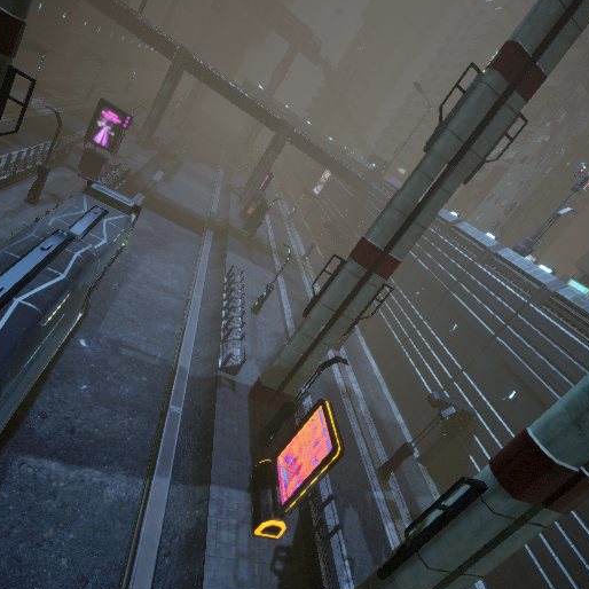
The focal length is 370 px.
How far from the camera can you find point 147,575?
11.4 metres

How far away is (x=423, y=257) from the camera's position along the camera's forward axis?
32.4m

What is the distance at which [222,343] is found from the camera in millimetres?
21917

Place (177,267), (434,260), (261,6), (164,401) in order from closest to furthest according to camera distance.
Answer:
(164,401), (177,267), (434,260), (261,6)

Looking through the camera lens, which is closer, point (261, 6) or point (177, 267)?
point (177, 267)

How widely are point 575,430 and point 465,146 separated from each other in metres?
11.5

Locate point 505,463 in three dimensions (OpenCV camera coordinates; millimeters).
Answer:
(4227, 3362, 7150)

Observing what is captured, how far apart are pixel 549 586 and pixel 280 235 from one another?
4041cm

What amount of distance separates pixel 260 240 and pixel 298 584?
3321 centimetres

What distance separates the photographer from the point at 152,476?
13939 mm

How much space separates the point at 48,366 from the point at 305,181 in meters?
63.6

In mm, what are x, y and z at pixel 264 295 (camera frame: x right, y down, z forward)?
(-2139, -12, 26858)

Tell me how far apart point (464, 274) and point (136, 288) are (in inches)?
911

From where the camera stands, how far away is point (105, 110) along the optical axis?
89.2 ft

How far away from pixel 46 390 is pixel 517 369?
2329cm

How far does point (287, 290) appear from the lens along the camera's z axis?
112 ft

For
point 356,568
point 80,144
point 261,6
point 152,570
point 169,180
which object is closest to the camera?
point 152,570

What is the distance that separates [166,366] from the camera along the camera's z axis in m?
19.7

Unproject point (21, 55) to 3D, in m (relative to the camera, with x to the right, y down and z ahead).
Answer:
(-27.94, -24.63, 38.96)

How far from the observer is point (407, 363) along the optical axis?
28631mm

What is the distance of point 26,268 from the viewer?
1065cm

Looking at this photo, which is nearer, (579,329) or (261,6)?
(579,329)

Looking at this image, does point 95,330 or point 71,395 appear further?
point 95,330
